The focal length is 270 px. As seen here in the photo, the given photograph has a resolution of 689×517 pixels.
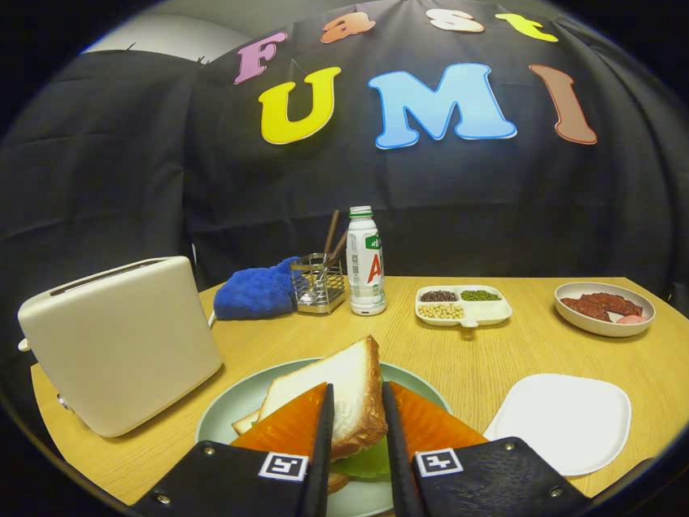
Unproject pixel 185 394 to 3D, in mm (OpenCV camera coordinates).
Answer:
(-184, 168, 222)

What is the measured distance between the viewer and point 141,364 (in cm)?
18.2

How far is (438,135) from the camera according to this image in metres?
0.57

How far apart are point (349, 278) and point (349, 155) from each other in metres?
0.43

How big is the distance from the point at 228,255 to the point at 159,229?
1.261 feet

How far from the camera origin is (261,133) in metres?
0.80

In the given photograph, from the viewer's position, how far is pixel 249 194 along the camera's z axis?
855mm

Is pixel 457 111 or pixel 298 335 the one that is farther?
pixel 457 111

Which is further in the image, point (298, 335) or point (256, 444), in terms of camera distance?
point (298, 335)

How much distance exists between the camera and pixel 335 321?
0.44 m

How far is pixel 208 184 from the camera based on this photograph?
93.6 cm

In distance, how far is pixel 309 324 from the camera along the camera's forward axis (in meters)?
0.44

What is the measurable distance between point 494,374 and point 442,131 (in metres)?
0.61

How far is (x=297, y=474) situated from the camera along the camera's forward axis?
0.168ft

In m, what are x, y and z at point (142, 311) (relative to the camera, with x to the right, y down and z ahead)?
(-0.193, 0.051, 0.195)

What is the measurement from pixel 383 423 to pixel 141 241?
116.7cm

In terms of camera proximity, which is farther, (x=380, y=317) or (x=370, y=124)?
(x=370, y=124)
